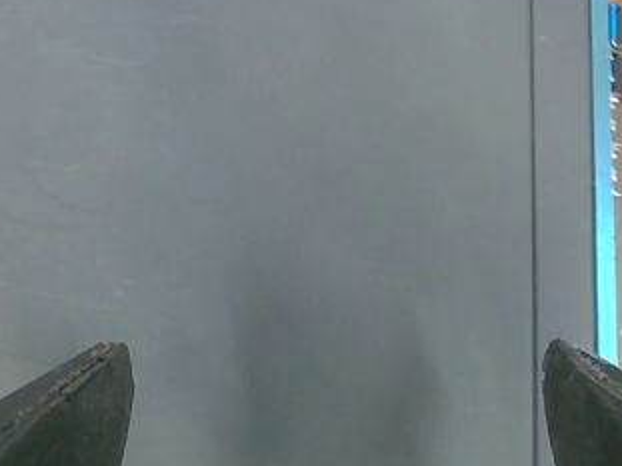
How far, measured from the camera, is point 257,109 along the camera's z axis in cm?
20.5

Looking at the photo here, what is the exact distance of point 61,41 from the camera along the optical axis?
210mm

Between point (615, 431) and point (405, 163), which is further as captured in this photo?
point (405, 163)

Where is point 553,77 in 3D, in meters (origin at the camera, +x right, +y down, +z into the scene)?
(0.063, -0.041, 0.204)

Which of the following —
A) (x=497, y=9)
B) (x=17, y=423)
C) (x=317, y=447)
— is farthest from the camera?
(x=497, y=9)

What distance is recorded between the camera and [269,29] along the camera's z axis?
0.685 feet

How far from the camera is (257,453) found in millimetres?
187

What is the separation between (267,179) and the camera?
20.1cm

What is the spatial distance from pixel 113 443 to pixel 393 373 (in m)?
0.076

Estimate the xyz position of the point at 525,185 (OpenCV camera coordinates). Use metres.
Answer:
(0.055, -0.012, 0.198)

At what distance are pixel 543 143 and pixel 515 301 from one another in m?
0.042

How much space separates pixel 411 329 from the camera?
0.192m

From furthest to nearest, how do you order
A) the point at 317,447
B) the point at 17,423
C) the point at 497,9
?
the point at 497,9
the point at 317,447
the point at 17,423

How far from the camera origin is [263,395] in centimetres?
19.0

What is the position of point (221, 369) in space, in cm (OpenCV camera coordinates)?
(-2.2, 3.3, 19.2)

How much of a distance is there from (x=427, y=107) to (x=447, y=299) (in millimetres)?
50

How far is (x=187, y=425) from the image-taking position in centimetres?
18.9

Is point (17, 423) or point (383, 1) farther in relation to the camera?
point (383, 1)

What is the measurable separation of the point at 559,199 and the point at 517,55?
0.040m

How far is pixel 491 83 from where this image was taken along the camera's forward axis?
204 millimetres

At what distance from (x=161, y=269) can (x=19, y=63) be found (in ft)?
0.222

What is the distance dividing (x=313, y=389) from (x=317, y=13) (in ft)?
0.323

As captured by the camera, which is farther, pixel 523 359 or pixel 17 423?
pixel 523 359
